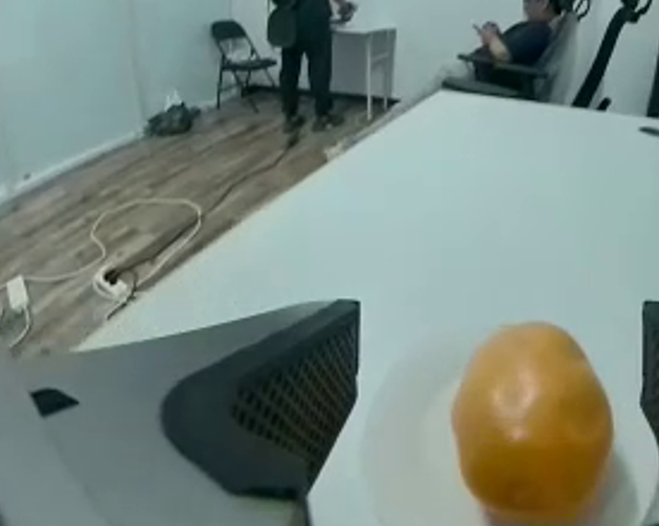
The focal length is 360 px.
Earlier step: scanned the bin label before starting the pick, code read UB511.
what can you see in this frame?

A round orange fruit-like object on a pale plate, a white table, gripper jaws, two people, chairs, and cables on the floor.

Taking depth into account, what's the distance between the spot at x=464, y=194 and the tabletop at x=450, y=202? Use a full sentence.

The distance separating the spot at x=464, y=194 and the tabletop at x=450, y=202 is roughly 1.0 inches.

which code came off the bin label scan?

UB511

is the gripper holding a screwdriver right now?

No, it isn't.

Please tell me whether the tabletop at x=450, y=202 or the spot at x=452, y=29 is farther from the camera. Use a full sentence.

Comparing the spot at x=452, y=29 and the tabletop at x=450, y=202, the more distant object is the spot at x=452, y=29.

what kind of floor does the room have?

Wood-look planks

From where the camera sits, does the spot at x=216, y=106 lie nearer than the spot at x=574, y=32?

Nope

